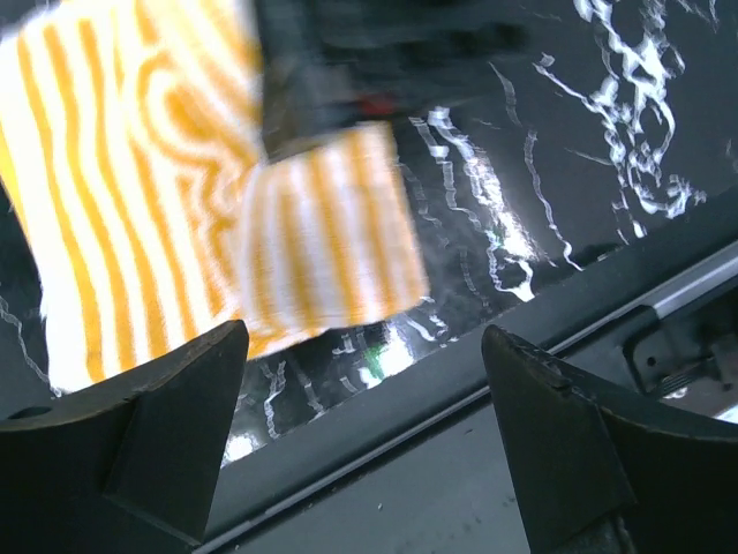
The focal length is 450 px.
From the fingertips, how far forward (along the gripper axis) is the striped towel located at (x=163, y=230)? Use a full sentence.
The along-axis distance from the fingertips to the striped towel located at (x=163, y=230) works out to 85 millimeters.
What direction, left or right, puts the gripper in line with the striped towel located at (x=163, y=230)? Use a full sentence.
Relative to the gripper, the striped towel located at (x=163, y=230) is on the left.
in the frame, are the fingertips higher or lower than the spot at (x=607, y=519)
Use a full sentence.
The fingertips are higher in the frame.
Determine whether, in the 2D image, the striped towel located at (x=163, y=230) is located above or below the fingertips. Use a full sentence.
The striped towel located at (x=163, y=230) appears above the fingertips in the 2D image.
